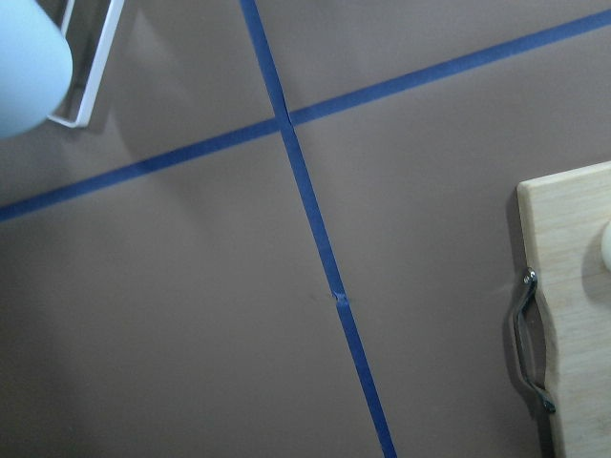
(1) Where along the depth axis is the spot at [74, 57], counting from the camera?
[A] 30.2 cm [B] 65.0 cm
Solution: [A]
(2) Estimate the camera's range to the spot at [116, 381].
[A] 122.2 cm [B] 18.7 cm [C] 35.0 cm [D] 65.4 cm
Solution: [C]
(3) Need depth of the spot at [429, 16] from the camera.
[A] 64.3 cm [B] 29.7 cm
Solution: [B]
(4) The spot at [415, 192] is how far from the camera?
[A] 19.7 cm [B] 51.9 cm [C] 12.2 cm [D] 32.0 cm
Solution: [D]
(5) Give me the depth of the spot at [143, 193].
[A] 21.8 cm [B] 32.1 cm
Solution: [B]
(6) In this image, is the spot at [553, 315] over 50 cm away from the camera?
[A] No [B] Yes
Solution: [A]
